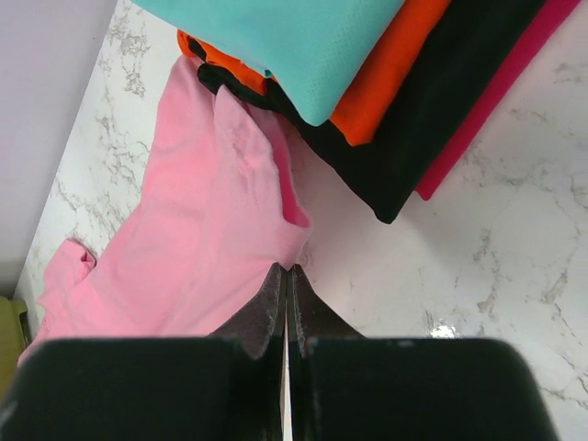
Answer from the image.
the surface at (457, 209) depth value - 0.182 m.
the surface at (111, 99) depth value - 0.435 m.
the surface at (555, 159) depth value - 0.156 m.
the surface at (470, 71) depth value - 0.139 m.
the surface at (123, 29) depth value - 0.415 m.
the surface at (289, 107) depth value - 0.200 m.
